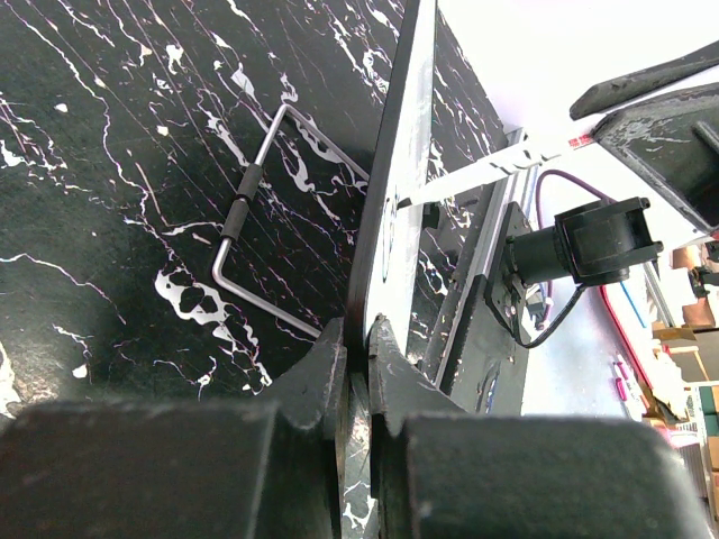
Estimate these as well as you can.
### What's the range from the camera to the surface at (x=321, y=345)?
11.7 cm

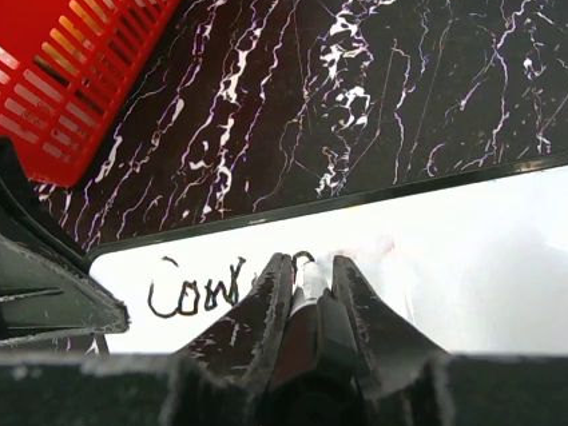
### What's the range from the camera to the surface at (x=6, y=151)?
28.8 cm

